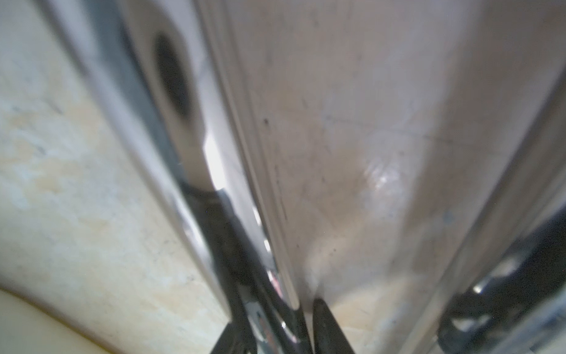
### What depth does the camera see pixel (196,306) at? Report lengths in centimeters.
10.3 centimeters

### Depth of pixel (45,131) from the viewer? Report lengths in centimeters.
6.4 centimeters

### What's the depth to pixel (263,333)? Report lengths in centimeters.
7.5 centimeters

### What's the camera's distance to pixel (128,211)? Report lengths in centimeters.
7.6 centimeters

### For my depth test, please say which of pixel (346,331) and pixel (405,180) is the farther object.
Pixel (346,331)

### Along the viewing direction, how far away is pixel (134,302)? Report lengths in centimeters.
10.8 centimeters

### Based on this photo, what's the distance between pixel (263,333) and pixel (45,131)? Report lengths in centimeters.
9.5 centimeters

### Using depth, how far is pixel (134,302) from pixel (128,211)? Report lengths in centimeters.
6.3 centimeters

